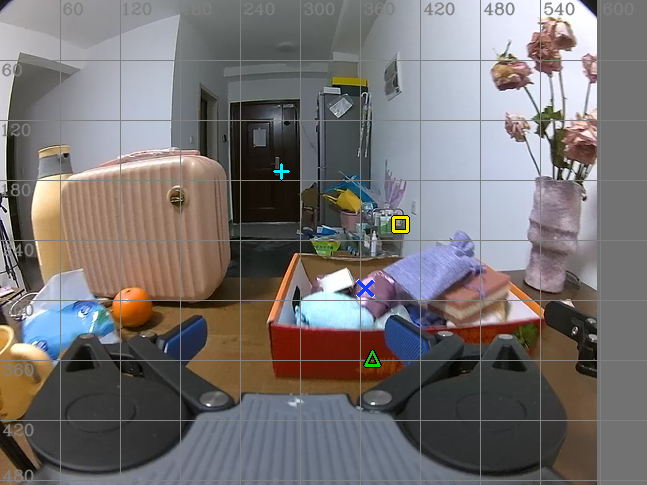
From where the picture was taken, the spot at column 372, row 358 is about 25.4 cm away.
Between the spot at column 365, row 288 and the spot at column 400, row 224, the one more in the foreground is the spot at column 365, row 288.
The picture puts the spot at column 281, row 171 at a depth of 459.5 cm.
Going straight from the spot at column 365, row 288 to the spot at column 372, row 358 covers 9.6 cm.
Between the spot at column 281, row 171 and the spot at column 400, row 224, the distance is 305.9 cm.
